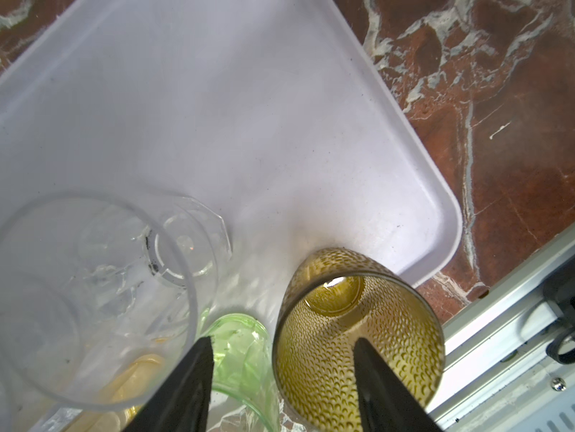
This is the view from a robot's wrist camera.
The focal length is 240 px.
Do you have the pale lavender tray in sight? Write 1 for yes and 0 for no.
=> 1
